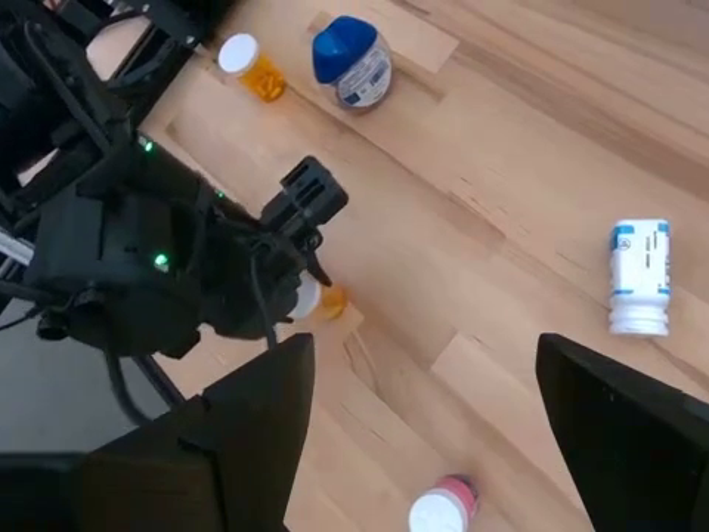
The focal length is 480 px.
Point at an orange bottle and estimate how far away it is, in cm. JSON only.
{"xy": [244, 61], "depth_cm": 49.0}
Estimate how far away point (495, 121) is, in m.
0.453
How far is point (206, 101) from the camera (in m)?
0.587
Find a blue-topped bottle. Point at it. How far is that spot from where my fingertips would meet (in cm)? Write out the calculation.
Where the fingertips would meet: pixel (432, 352), depth: about 10.9 cm
Blue-topped bottle: pixel (349, 46), depth: about 42.2 cm
Ahead = object depth - fingertip depth = 42.2 - 10.9 = 31.3 cm
Right of the fingertips: about -4.2 cm
Down from the fingertips: about -21.5 cm
Distance = sqrt(ahead^2 + right^2 + down^2) = sqrt(31.3^2 + (-4.2)^2 + (-21.5)^2) = 38.2 cm
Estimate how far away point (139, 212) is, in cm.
23.8
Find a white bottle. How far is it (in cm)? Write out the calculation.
Position in the image: (641, 294)
Edge pixels: (640, 219), (640, 334)
Span in pixels = 334 - 219 = 115 px
Physical span: about 8.3 cm
Distance from the camera = focal length * physical span / span in pixels = 480 * 8.3 / 115 = 34.6 cm
